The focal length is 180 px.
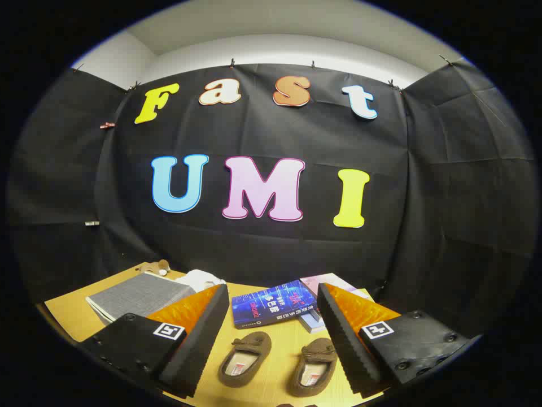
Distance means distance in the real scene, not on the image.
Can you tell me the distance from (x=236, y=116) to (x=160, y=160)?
46.2 cm

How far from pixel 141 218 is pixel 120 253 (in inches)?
14.38

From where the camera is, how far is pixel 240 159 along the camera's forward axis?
0.790 m

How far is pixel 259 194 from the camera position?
798 millimetres

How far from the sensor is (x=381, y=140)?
2.519 ft

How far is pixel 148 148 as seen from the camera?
2.698ft

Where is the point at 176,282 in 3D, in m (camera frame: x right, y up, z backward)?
(-0.269, -0.252, -0.427)

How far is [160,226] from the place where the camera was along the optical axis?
2.768 feet

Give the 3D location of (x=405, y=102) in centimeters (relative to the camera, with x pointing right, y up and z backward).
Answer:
(78.5, 70.9, -71.2)

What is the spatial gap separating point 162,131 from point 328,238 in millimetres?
1068

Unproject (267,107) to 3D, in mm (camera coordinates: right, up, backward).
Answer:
(-18, 525, -776)

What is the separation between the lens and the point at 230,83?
780 mm

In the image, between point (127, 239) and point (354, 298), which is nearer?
point (354, 298)

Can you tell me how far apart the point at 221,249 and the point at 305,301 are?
0.488 m

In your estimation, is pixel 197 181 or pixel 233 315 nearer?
pixel 233 315

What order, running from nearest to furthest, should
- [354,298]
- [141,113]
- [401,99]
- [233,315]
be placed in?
[354,298], [233,315], [401,99], [141,113]

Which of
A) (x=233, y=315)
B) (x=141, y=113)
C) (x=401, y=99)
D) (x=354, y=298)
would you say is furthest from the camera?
(x=141, y=113)

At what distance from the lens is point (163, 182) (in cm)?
82.4

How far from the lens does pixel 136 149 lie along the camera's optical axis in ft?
2.711

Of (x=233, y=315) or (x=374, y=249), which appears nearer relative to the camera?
(x=233, y=315)

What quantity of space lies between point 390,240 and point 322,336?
0.671 metres

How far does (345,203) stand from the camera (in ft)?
2.622

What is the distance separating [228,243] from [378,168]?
832 mm
